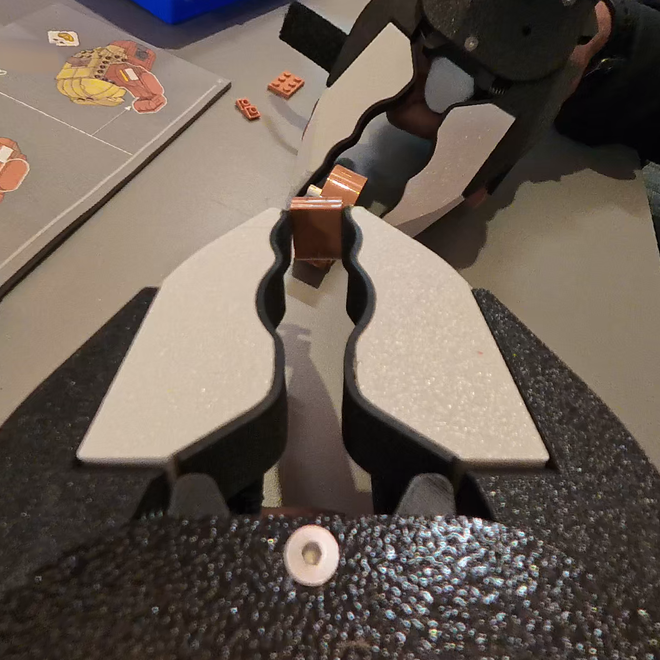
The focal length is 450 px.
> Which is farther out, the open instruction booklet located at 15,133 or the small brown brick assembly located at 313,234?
open instruction booklet
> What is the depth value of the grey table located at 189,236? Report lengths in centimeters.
20.4
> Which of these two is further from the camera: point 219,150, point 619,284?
point 619,284
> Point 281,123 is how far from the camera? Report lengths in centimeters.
25.9
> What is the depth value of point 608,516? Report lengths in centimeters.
6.3
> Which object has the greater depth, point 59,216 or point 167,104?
point 167,104
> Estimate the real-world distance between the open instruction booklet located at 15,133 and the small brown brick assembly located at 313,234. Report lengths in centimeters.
17.2
